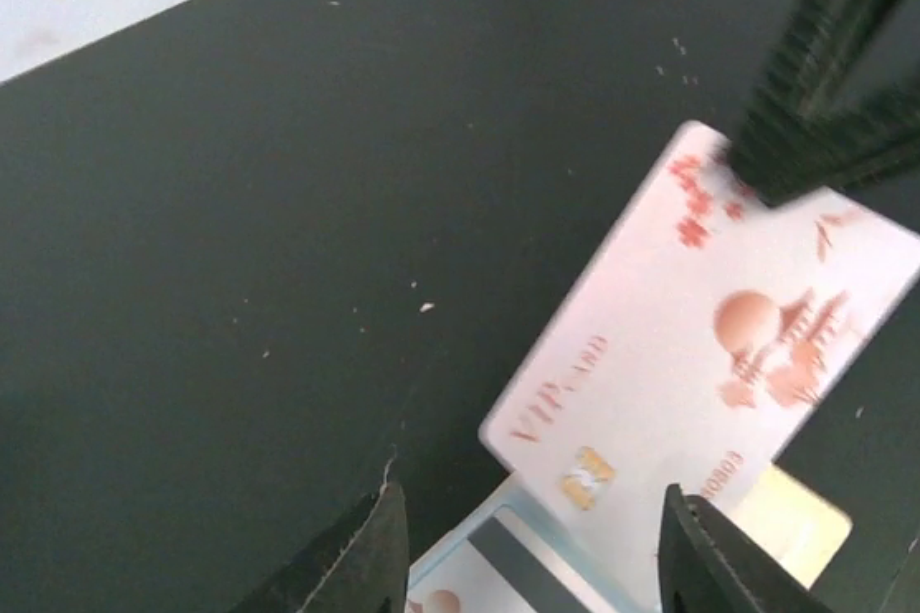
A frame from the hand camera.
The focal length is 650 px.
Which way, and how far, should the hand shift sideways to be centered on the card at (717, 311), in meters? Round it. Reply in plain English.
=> To be in line with the card at (717, 311), the fingertips should slide 0.04 m right.
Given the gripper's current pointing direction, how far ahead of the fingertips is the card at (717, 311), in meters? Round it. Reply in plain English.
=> The fingertips would draw even with the card at (717, 311) after a forward move of 0.04 m.
